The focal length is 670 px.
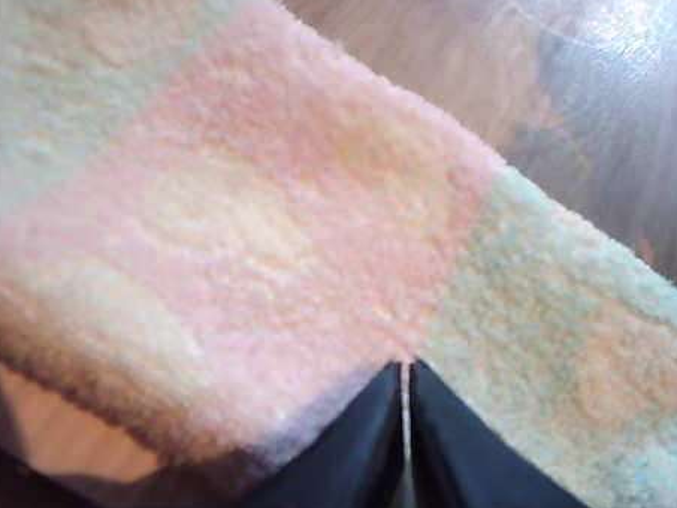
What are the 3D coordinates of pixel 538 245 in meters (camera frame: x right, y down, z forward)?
(0.048, -0.002, 0.160)

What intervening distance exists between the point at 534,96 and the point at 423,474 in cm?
17.8

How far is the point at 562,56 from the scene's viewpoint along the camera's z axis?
0.271 m

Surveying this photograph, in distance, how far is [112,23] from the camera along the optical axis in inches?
5.87

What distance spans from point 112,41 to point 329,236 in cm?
6.2

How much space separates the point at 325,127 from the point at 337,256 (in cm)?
3.1

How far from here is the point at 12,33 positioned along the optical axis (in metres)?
0.141

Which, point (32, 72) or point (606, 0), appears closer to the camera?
point (32, 72)

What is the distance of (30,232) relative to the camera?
0.400ft

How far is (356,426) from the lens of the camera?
0.103 meters

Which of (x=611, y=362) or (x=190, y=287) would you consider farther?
(x=611, y=362)

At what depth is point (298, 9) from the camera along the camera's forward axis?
0.210 meters

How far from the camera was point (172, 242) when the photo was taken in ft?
0.432

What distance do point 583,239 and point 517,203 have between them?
0.019m

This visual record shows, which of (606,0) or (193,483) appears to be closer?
(193,483)

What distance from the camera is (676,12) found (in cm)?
34.6

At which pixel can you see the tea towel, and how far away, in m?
[239, 212], 0.140 m

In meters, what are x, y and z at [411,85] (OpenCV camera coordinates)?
(0.024, -0.055, 0.217)
